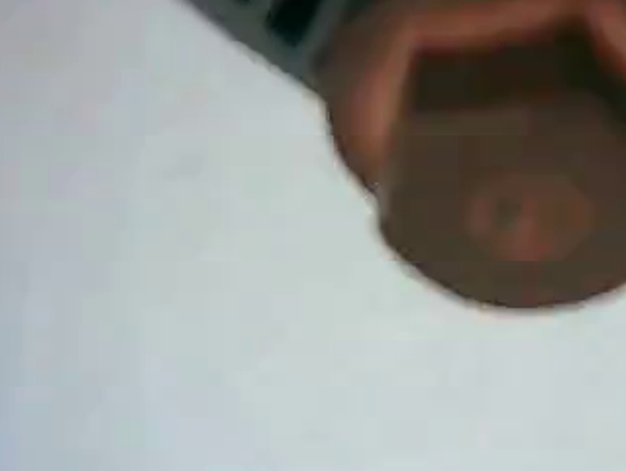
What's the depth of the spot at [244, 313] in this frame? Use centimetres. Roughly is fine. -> 27 centimetres
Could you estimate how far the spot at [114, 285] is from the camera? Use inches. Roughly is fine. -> 10 inches
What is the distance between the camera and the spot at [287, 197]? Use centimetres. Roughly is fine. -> 27 centimetres
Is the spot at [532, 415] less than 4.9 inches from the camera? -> no
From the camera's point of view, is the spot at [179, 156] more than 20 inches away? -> no
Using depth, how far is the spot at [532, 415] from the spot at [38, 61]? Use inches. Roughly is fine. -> 7 inches
